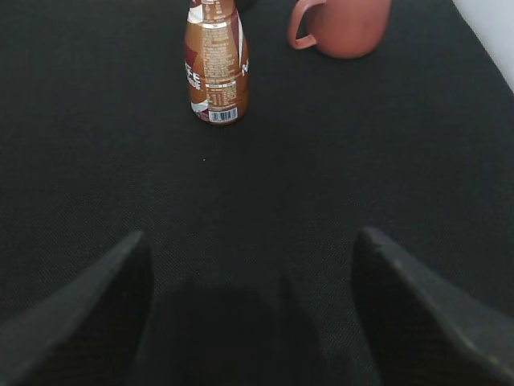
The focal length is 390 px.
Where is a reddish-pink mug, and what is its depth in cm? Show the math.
Pixel: (347, 26)
Edge pixels: (288, 29), (385, 29)
Size in pixels = 385 - 288 = 97 px
Real size ≈ 10.2 cm
Depth = focal length * real size / size in pixels = 390 * 10.2 / 97 = 41.0 cm
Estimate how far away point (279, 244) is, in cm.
29.8
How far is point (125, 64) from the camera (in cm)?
41.8
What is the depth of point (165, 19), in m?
0.466
